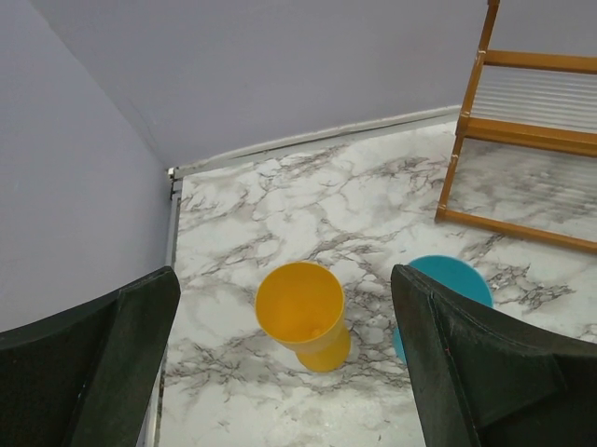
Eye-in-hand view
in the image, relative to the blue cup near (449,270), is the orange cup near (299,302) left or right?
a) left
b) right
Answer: a)
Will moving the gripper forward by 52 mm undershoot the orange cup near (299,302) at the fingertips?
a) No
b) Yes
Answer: b)
